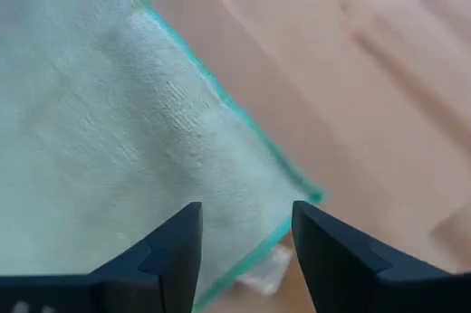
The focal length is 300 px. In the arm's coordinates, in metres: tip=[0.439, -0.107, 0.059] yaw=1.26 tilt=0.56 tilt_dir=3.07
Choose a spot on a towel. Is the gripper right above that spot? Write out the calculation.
Towel: at (91, 134)
Spot straight below the gripper: (254, 215)
Offset right in the image ≈ -0.104 m
Offset up in the image ≈ 0.052 m
Image right, in the arm's axes = (cos(yaw), sin(yaw)) = (cos(1.26), sin(1.26)) = (0.306, 0.952)
Image up, in the arm's axes = (-sin(yaw), cos(yaw)) = (-0.952, 0.306)
Move = offset right × image right + offset up × image up = -0.104 × (0.306, 0.952) + 0.052 × (-0.952, 0.306) = (-0.081, -0.083) m
Target = tip + move = (0.439, -0.107) + (-0.081, -0.083) = (0.358, -0.190) m
Distance to move = √((-0.081)² + (-0.083)²) = 0.116 m
Lined up (within 0.02 m)? 0.116 ≥ 0.02, so no
